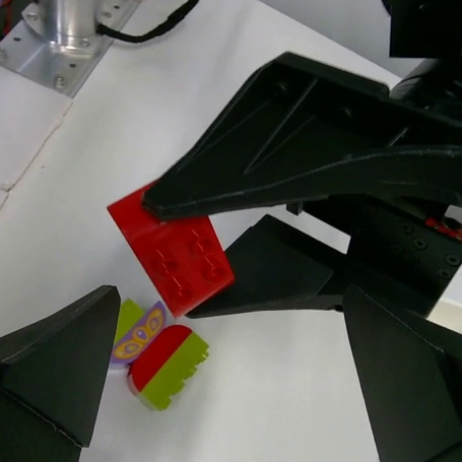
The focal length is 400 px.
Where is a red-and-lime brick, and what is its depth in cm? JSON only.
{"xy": [168, 365], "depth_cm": 31.1}
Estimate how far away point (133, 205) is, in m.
0.145
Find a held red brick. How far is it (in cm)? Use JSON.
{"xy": [172, 260], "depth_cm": 15.1}
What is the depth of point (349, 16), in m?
0.693
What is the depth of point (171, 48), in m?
0.507
